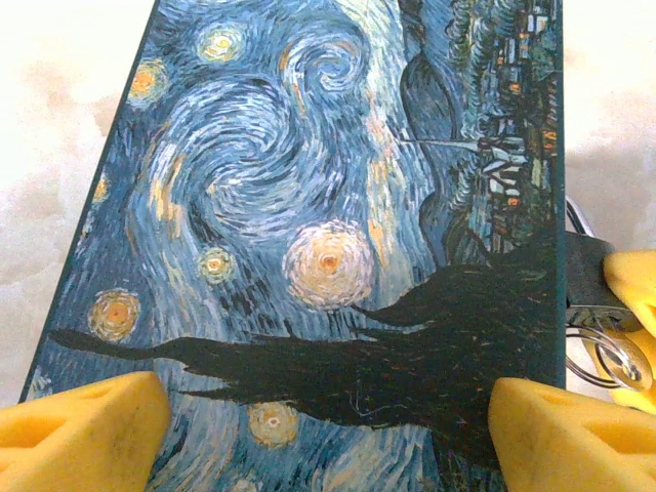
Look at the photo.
Operator: please estimate depth for the blue Starry Night tin located at [308, 185]
1) 183mm 2) 108mm
Robot: 2) 108mm
Operator: Let me know the depth of point [476, 462].
1) 89mm 2) 128mm
Robot: 1) 89mm
Operator: Camera-to-point [486, 115] range?
1) 73mm 2) 168mm 3) 111mm
Robot: 3) 111mm
Operator: What's the z-distance of point [326, 293] from the camera?
1) 100mm 2) 159mm
Robot: 1) 100mm
Operator: Estimate how far from the lens point [509, 419] is.
1) 276mm 2) 153mm 3) 85mm
Robot: 3) 85mm
Operator: What distance separates point [493, 159] from the camera?
1) 231mm 2) 107mm
Robot: 2) 107mm
Operator: How far does the camera sit from point [112, 157]?
1) 229mm 2) 111mm
Robot: 2) 111mm
